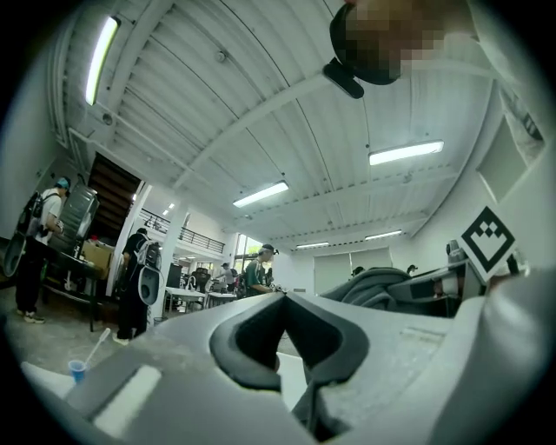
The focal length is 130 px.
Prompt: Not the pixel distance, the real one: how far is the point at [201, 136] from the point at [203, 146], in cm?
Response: 17.7 cm

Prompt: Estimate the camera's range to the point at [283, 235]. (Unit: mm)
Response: 4662 mm

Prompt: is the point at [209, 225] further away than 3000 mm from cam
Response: Yes

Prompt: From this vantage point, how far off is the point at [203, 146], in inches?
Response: 62.6 in

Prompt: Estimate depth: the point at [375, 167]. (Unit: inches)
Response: 69.4 in

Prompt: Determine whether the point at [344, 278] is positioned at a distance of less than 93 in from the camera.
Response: No

